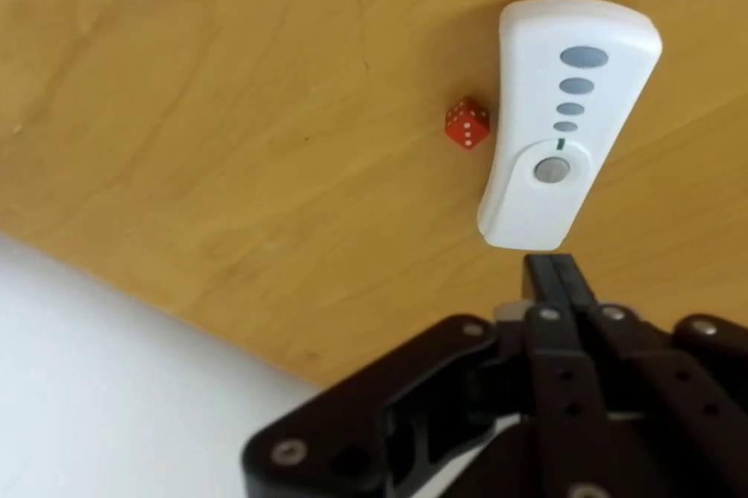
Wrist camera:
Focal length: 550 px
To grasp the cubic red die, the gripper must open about 21 mm.
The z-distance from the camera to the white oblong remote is 219 mm.
